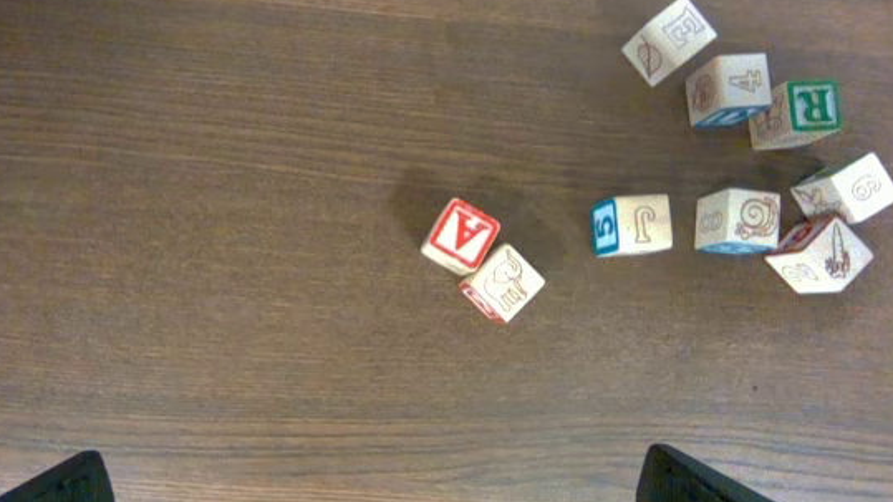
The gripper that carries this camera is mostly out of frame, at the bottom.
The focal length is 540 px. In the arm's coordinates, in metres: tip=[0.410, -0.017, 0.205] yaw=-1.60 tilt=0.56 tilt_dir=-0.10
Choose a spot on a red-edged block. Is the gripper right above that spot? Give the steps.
Red-edged block: pixel (461, 239)
Spot straight below the gripper: (360, 385)
Offset right in the picture ≈ 0.052 m
Offset up in the picture ≈ 0.079 m
Picture right, in the arm's axes = (cos(yaw), sin(yaw)) = (cos(-1.60), sin(-1.60)) = (-0.029, -1.000)
Picture up, in the arm's axes = (-sin(yaw), cos(yaw)) = (1.000, -0.029)
Move = offset right · picture right + offset up · picture up = 0.052 · (-0.029, -1.000) + 0.079 · (1.000, -0.029) = (0.077, -0.054) m
Goal = tip + move = (0.410, -0.017) + (0.077, -0.054) = (0.487, -0.071) m
Distance to move = √(0.077² + (-0.054)²) = 0.094 m
Lined up (within 0.02 m)? 0.094 ≥ 0.02, so no
